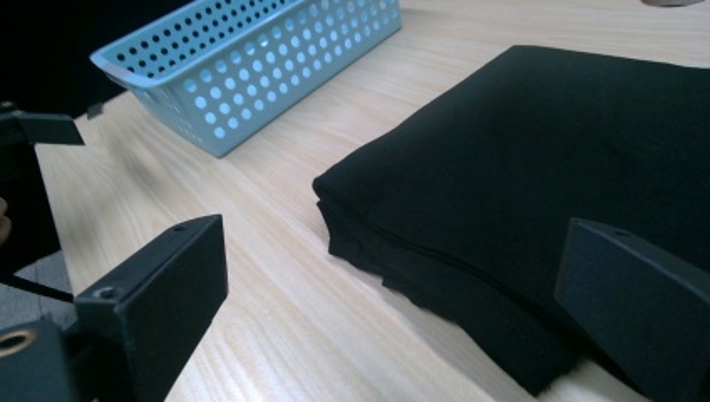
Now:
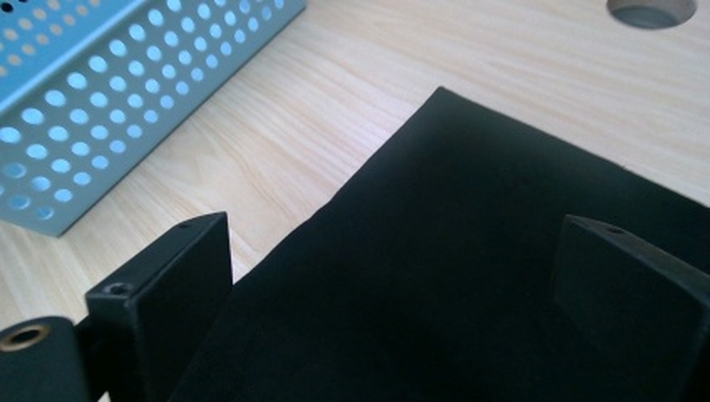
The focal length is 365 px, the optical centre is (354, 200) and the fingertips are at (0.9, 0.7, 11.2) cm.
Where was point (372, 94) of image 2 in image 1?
[460, 63]
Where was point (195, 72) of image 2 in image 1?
[326, 56]
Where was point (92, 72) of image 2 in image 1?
[259, 45]
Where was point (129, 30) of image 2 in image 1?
[285, 22]
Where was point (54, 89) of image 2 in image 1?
[236, 50]
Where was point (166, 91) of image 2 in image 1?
[307, 64]
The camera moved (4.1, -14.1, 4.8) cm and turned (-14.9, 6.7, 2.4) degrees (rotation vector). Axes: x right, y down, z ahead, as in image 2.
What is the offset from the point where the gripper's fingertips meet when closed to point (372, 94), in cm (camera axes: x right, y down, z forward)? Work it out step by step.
Match in image 1: (460, 63)
Lens distortion: small
Corrected for the turn = (460, 63) rotated by (14.9, -6.7, -2.4) degrees = (418, -58)
Shift in y = -58 - 94 = -152 px
Pixels from centre = -58 - 200 = -258 px
Depth = (focal length × move down - pixels from centre × move ahead) / shift = (365 × (-14.1) - (-258) × 4.8) / (-152) = (-5146.5 - (-1238.4)) / (-152) = -3908.1 / (-152) = 25.7 cm
Right of the camera = (x - centre x) × depth / focal length = (372 - 354) × 25.7 / 365 = 1.3 cm
Down from the camera = (y - centre y) × depth / focal length = (94 - 200) × 25.7 / 365 = -7.5 cm
Offset = (right, down, depth) - fingertips = (1.3, -7.5, 25.7) - (0.9, 0.7, 11.2) = (0.4, -8.2, 14.5) cm
Is that point where the fingertips would close? no
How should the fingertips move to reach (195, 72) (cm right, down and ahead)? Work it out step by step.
Match in image 1: (326, 56)
Lens distortion: small
Corrected for the turn = (326, 56) rotated by (14.9, -6.7, -2.4) degrees = (265, -71)
Shift in y = -71 - 72 = -143 px
Pixels from centre = -71 - 200 = -271 px
Depth = (focal length × move down - pixels from centre × move ahead) / shift = (365 × (-14.1) - (-271) × 4.8) / (-143) = (-5146.5 - (-1300.8)) / (-143) = -3845.7 / (-143) = 26.9 cm
Right of the camera = (x - centre x) × depth / focal length = (195 - 354) × 26.9 / 365 = -11.7 cm
Down from the camera = (y - centre y) × depth / focal length = (72 - 200) × 26.9 / 365 = -9.4 cm
Offset = (right, down, depth) - fingertips = (-11.7, -9.4, 26.9) - (0.9, 0.7, 11.2) = (-12.6, -10.1, 15.7) cm
Is that point where the fingertips would close? no
